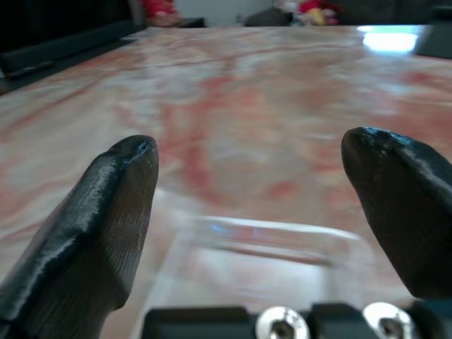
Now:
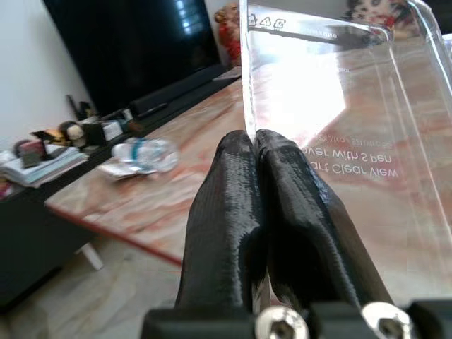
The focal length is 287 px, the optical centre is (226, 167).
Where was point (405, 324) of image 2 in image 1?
on the gripper
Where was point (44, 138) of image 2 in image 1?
out of view
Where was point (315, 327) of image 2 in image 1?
on the gripper
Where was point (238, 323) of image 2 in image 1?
on the gripper
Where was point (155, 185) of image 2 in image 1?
out of view
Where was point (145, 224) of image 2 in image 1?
out of view
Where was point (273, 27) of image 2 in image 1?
out of view
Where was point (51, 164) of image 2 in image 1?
out of view
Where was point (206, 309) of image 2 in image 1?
on the gripper
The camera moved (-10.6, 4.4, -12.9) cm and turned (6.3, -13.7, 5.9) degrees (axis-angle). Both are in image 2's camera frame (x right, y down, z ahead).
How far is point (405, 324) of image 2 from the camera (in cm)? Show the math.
Match in image 1: it moves with the camera, so can't triangulate
Estimated depth ≈ 5.6 cm
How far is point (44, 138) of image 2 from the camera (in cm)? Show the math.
Match in image 1: out of view, so can't triangulate
Estimated depth ≈ 94.4 cm
